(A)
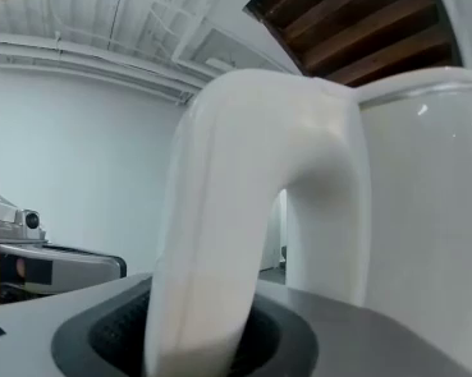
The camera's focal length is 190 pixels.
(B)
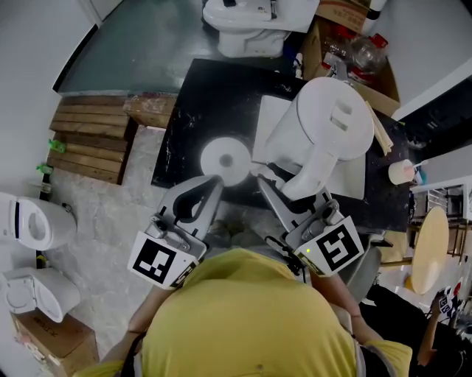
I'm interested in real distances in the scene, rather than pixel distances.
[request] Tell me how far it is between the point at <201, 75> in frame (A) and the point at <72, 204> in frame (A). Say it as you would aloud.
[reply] Seven feet.
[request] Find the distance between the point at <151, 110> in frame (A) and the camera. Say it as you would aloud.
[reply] Seven feet.
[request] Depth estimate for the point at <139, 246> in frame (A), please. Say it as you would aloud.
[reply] Six feet.
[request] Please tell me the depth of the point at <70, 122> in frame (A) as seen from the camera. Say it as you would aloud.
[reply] Five feet.
